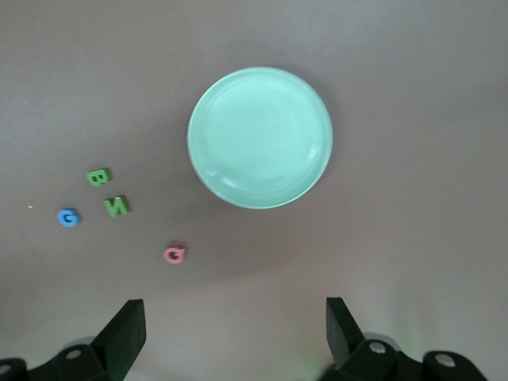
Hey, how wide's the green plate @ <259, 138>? Approx. 0.199 metres
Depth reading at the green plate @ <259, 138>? Approx. 0.445 metres
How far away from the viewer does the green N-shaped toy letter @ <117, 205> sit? Approx. 0.498 metres
